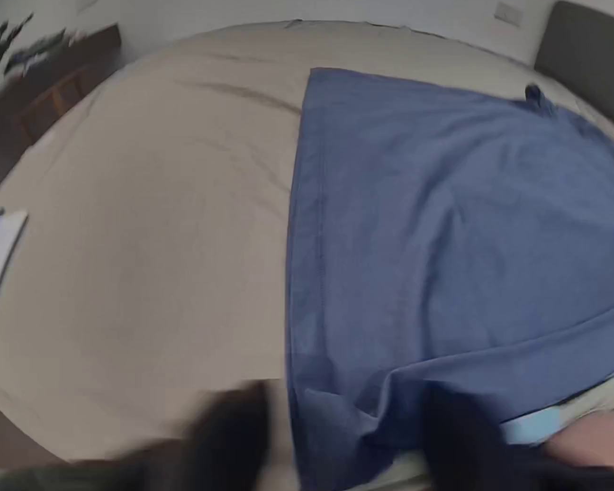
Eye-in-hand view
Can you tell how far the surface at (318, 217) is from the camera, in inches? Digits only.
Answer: 7.3
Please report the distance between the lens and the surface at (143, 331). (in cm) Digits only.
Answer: 14.2
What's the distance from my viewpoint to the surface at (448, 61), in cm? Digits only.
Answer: 52.7
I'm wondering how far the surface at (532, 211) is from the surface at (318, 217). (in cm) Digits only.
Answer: 20.0
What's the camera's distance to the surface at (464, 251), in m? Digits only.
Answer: 0.166
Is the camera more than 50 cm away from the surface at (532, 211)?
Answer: No
